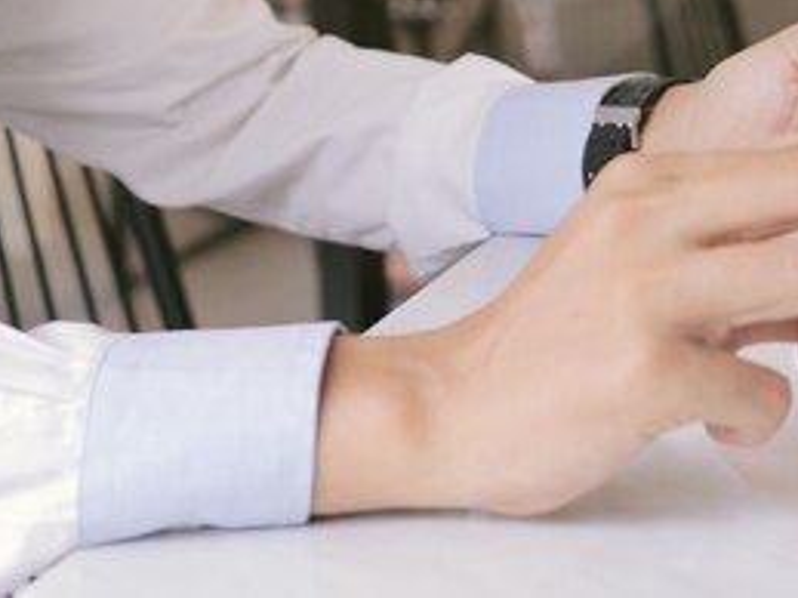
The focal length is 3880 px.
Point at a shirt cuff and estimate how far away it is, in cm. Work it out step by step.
Position in the image: (201, 433)
Edge pixels: (78, 494), (337, 331)
Apparent size = sqrt((337 - 78)^2 + (494 - 331)^2) = 306 px
Physical size: about 10.2 cm
Distance = focal length * physical size / apparent size = 3880 * 10.2 / 306 = 129.3 cm
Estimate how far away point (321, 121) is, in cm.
190.4
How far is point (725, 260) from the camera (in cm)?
124.9
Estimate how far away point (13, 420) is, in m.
1.30
